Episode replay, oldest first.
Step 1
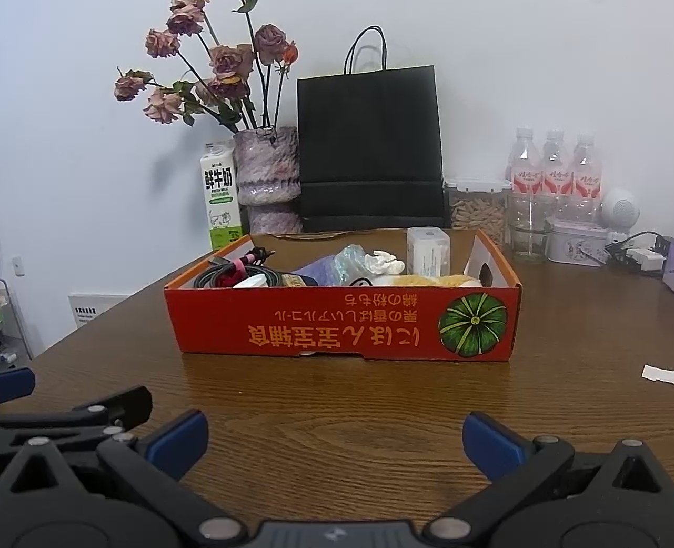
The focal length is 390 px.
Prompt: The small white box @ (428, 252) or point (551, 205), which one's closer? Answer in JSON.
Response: {"answer": "small white box @ (428, 252)"}

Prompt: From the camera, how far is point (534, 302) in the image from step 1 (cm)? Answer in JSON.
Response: {"answer_cm": 44.0}

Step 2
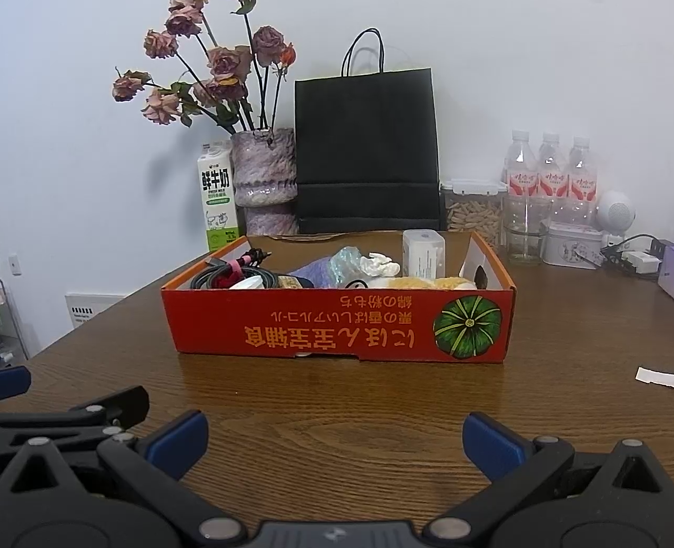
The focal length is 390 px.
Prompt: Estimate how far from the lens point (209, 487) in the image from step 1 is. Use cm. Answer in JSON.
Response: {"answer_cm": 20.8}

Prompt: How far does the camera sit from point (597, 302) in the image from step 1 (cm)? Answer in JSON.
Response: {"answer_cm": 42.6}

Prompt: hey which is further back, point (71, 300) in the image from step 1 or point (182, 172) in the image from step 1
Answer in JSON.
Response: {"answer": "point (71, 300) in the image from step 1"}

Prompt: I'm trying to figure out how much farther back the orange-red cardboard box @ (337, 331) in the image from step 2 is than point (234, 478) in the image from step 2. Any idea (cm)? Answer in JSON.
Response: {"answer_cm": 12.2}

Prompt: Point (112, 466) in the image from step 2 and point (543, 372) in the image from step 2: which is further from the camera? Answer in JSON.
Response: {"answer": "point (543, 372) in the image from step 2"}

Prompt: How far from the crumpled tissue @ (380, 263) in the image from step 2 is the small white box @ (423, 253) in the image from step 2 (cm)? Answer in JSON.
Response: {"answer_cm": 5.2}

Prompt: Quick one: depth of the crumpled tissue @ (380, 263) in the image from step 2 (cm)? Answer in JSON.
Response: {"answer_cm": 40.6}

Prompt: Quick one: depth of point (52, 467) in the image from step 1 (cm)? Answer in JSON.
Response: {"answer_cm": 5.8}

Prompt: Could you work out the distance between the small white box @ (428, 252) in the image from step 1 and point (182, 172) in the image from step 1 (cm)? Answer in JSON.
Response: {"answer_cm": 72.5}

